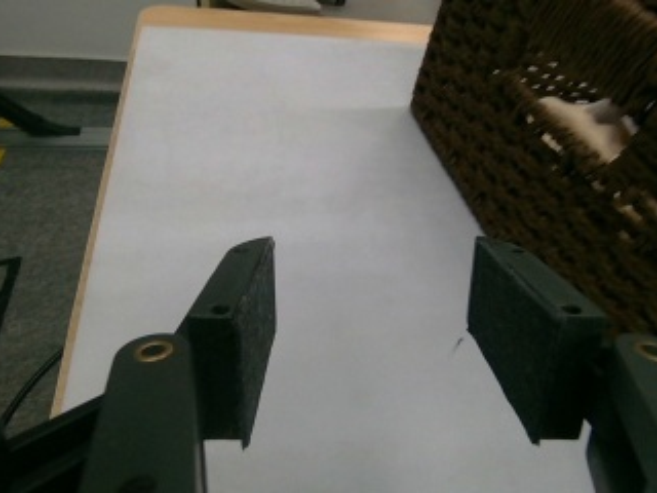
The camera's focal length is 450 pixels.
Measured from the camera, the surface at x=514, y=187 is 9.0 inches away.
Measured from the camera, the surface at x=294, y=155 is 10.9 inches away.
The direct distance between the surface at x=477, y=428 and the surface at x=1, y=95 works out to 54.0 inches.
In the real scene, the surface at x=294, y=155 and the surface at x=288, y=214 are separated by 2.1 inches, point to point.
Measured from the camera, the surface at x=403, y=393 is 7.1 inches away.
The surface at x=1, y=95 appears at a camera distance of 43.9 inches.
Of the surface at x=288, y=214 and the surface at x=354, y=321, the lower depth value goes to the surface at x=354, y=321.
The camera is separated from the surface at x=477, y=428 by 6.9 inches.
